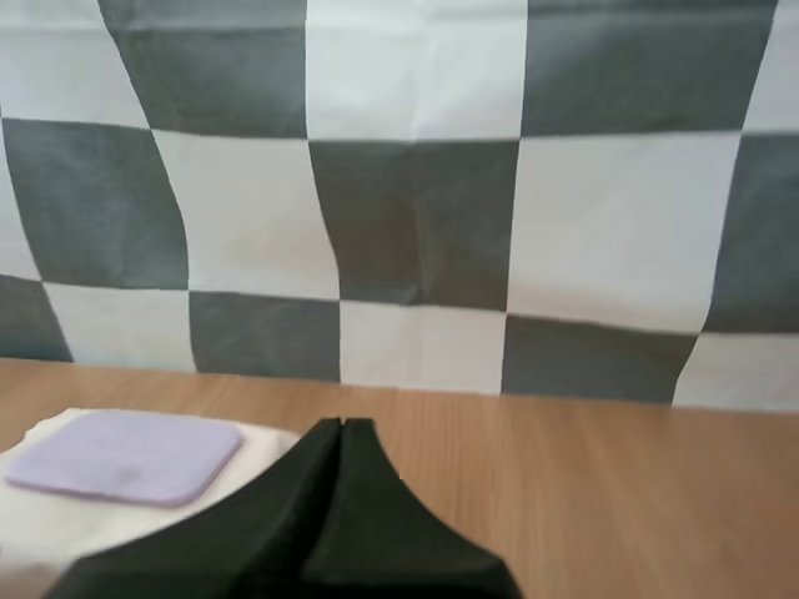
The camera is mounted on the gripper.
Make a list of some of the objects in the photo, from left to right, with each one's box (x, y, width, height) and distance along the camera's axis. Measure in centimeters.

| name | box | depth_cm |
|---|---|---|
| checkered cloth | [0, 0, 799, 409] | 36.2 |
| white cloth | [0, 408, 298, 191] | 22.1 |
| purple sponge | [5, 411, 238, 96] | 25.1 |

